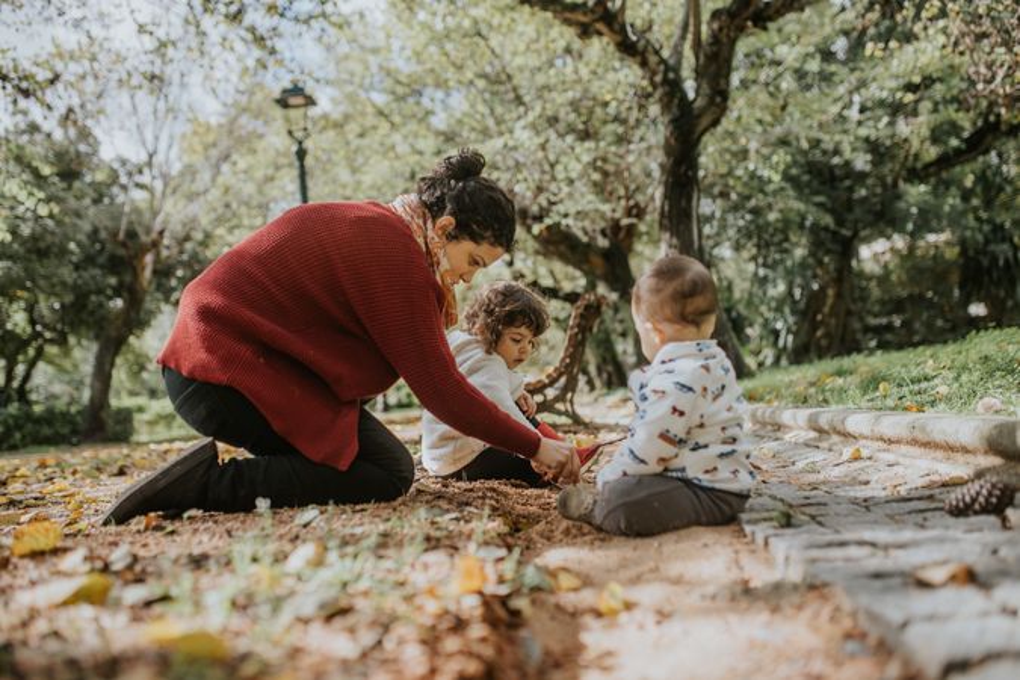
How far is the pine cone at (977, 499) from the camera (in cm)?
232.4
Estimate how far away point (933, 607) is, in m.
1.575
